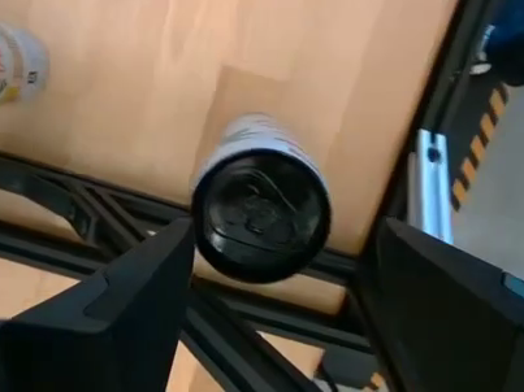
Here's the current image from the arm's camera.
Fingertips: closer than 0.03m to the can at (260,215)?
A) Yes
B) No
B)
